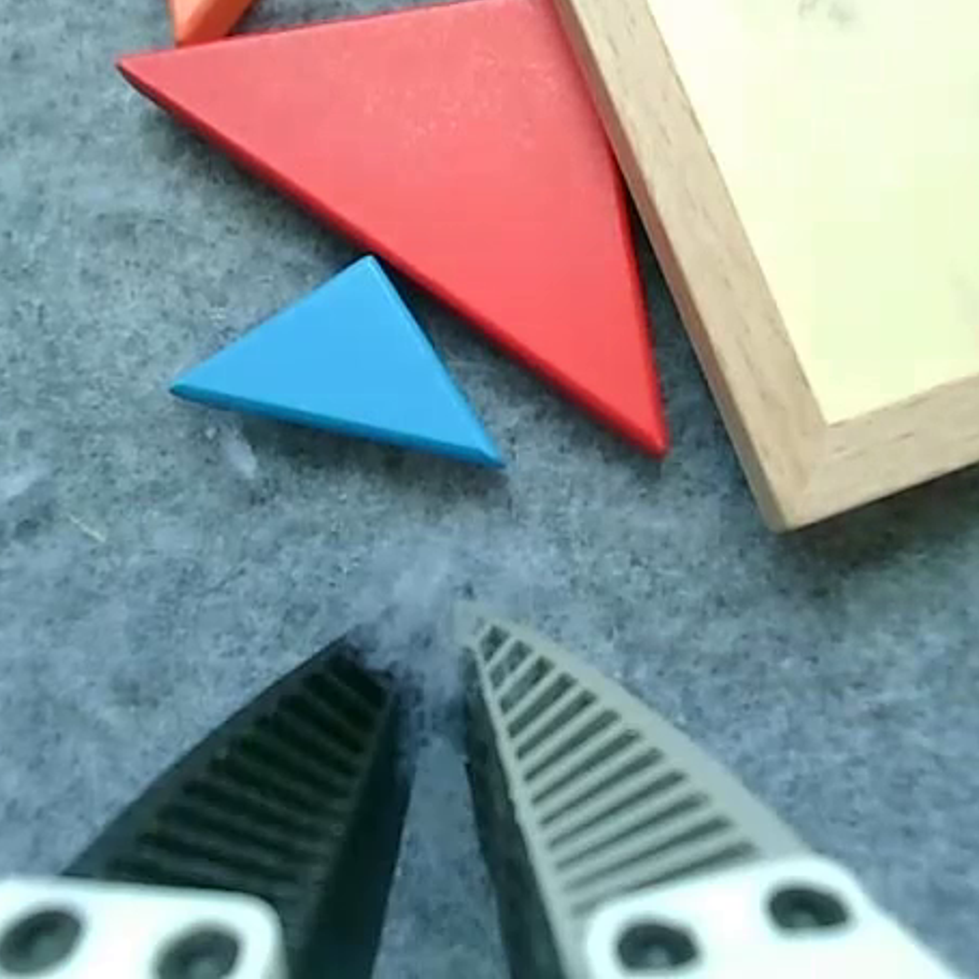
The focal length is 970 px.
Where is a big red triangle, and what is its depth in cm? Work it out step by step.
Position in the image: (461, 162)
Endpoints: (387, 263), (558, 23)
Apparent size = √((558 − 387)² + (263 − 23)²) = 295 px
Physical size ≈ 4.1 cm
Distance from the camera = focal length × physical size / apparent size = 970 × 4.1 / 295 = 13.5 cm
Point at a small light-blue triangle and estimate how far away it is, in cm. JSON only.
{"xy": [341, 366], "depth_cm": 13.2}
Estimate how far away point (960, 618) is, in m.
0.129
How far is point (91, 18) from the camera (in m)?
0.151
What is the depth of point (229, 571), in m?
0.140
